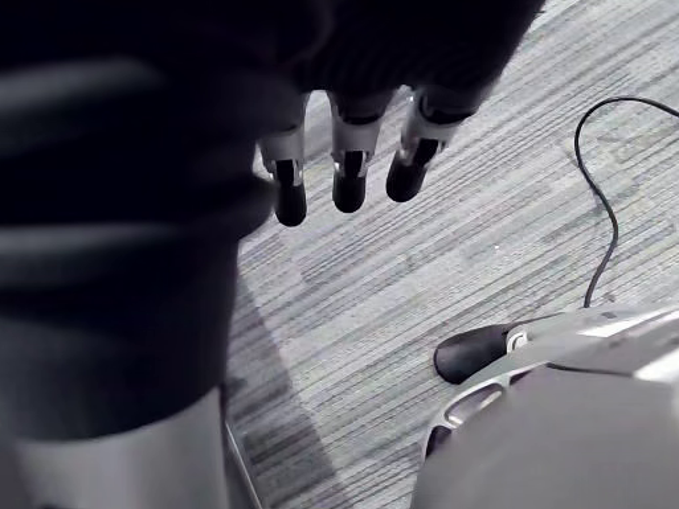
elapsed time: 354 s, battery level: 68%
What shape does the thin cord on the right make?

It makes a curvy, hook-like shape, arching over at the top and then winding downward.

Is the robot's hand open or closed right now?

It looks open, with its visible fingers extended and not gripping anything.

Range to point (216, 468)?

2.6 in

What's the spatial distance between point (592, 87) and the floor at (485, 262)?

12.1 in

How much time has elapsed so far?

354 seconds

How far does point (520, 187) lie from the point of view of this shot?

24.8 in

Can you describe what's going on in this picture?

The camera looks down past a dark robotic hand, with three dark-tipped fingers showing over a grey, streaky floor. A large dark form fills the left side, and a smooth light-grey object with a black rounded part sits at the lower right. A thin dark cord curves across the floor on the right.

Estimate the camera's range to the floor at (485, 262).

23.8 in

